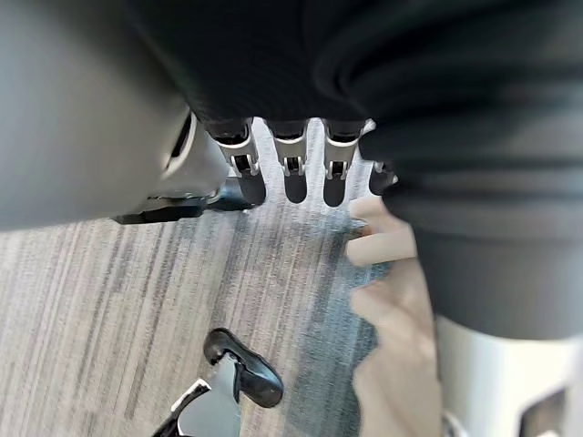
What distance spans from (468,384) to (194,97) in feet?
0.36

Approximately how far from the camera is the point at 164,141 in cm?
16.5

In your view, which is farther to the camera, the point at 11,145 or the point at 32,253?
the point at 32,253

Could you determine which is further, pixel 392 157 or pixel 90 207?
pixel 90 207

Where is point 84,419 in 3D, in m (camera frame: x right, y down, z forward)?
(-0.504, 0.448, 0.633)

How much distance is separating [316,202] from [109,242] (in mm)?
492

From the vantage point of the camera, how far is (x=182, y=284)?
620 mm

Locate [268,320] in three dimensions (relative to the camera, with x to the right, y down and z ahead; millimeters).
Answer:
(-69, 204, 596)

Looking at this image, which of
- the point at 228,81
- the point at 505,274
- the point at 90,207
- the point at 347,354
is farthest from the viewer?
the point at 347,354

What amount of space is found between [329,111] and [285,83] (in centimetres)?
1.9

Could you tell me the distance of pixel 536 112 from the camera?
43 mm

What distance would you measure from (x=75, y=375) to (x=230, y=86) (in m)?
0.85

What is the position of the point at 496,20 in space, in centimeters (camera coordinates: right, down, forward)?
(2.8, -2.9, 3.9)

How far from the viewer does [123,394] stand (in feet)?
2.04

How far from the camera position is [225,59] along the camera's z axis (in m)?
0.07

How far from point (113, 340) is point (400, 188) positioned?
775 millimetres

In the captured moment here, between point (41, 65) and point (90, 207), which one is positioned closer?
point (41, 65)

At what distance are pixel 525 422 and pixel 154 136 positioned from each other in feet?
0.63

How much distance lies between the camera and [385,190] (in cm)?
7.3

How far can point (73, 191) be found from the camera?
12.9 centimetres

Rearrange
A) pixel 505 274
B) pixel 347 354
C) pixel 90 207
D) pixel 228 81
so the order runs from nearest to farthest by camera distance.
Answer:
pixel 505 274 < pixel 228 81 < pixel 90 207 < pixel 347 354

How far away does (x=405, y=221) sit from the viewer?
0.218ft

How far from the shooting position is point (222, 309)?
60.8cm
